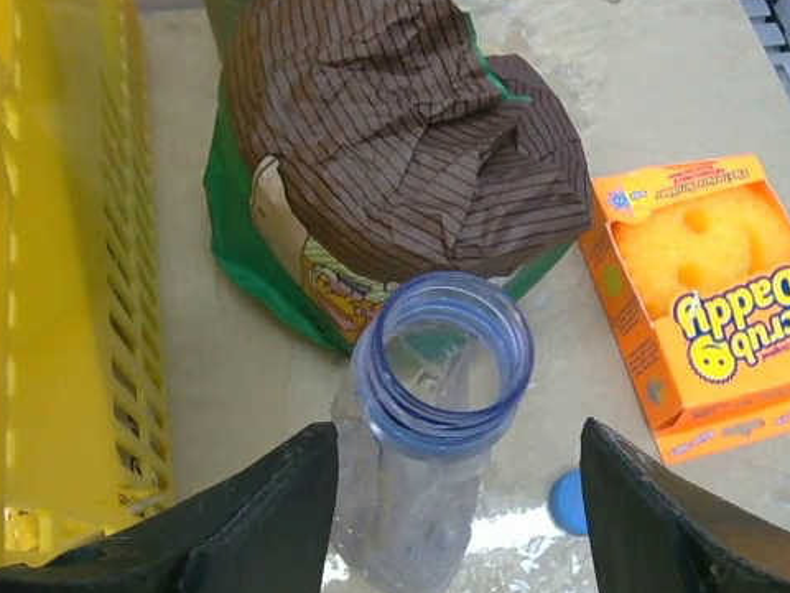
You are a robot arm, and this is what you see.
To put the orange Scrub Daddy box @ 724,323 at the image centre by turning the camera, should the camera turn right or left? right
If the two vertical halves of the frame changed places, would the orange Scrub Daddy box @ 724,323 be found to the left of the centre line? yes
A hand reaching in from which edge of the photo is less likely to knock the blue cap @ 565,498, right or left? left
